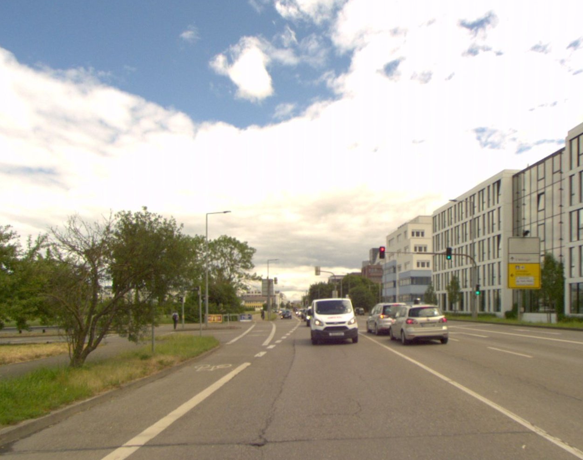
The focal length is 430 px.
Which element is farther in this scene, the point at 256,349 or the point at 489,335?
the point at 489,335

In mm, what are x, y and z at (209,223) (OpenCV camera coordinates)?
(-7212, -290, 39389)

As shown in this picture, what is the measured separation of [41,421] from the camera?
5980mm

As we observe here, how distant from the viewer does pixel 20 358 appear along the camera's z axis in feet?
43.5

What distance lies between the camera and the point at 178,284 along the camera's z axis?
10.2 metres

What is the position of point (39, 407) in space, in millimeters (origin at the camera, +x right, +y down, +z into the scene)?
(-3755, 2680, 6269)

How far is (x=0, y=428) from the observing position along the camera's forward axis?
538cm

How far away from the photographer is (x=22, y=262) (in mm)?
23074

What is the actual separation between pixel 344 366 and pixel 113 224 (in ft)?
21.8

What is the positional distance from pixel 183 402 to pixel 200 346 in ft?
28.8

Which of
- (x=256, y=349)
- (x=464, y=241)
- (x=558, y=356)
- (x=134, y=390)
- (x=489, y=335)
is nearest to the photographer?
(x=134, y=390)

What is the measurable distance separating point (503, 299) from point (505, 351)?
43441mm

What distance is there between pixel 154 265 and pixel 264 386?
3.70 metres

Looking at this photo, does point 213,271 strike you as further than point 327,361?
Yes

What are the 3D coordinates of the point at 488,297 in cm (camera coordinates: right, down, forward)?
(2690, 921, 5536)

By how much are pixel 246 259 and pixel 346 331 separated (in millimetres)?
51761

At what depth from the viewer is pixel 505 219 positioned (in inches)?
2088

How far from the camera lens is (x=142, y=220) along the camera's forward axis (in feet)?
33.9

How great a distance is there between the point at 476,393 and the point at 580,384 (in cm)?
225

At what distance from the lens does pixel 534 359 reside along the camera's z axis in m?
11.0

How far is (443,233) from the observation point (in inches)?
2881

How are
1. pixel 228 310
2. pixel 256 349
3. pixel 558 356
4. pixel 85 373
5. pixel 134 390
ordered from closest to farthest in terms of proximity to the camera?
1. pixel 134 390
2. pixel 85 373
3. pixel 558 356
4. pixel 256 349
5. pixel 228 310

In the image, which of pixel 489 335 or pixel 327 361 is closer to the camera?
pixel 327 361
